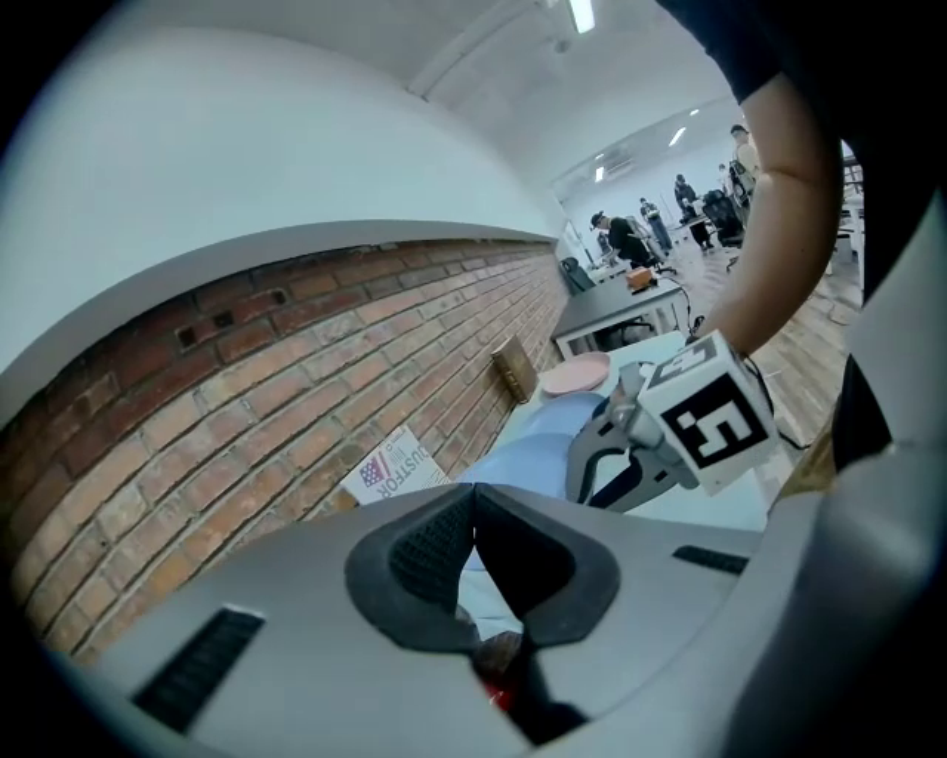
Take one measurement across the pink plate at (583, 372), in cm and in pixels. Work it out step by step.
Real size ≈ 23.9 cm
Opposite edges: (544, 381), (609, 365)
Size in the image = √((609 − 544)² + (381 − 365)²) = 67 px
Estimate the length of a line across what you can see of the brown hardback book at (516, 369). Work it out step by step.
Real size ≈ 21.6 cm
Opposite edges: (503, 344), (530, 395)
Size in the image = √((530 − 503)² + (395 − 344)²) = 58 px
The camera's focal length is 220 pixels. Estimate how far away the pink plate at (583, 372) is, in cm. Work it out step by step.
Distance from the camera = focal length × real size / size in the image = 220 × 23.9 / 67 = 78.5 cm
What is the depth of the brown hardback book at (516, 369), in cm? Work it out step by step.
Distance from the camera = focal length × real size / size in the image = 220 × 21.6 / 58 = 81.9 cm
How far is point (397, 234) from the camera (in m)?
0.549
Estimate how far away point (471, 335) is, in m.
0.794
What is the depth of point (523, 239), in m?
1.502
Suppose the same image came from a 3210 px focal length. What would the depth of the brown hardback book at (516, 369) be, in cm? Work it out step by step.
Distance from the camera = focal length × real size / size in the image = 3210 × 21.6 / 58 = 1195.4 cm
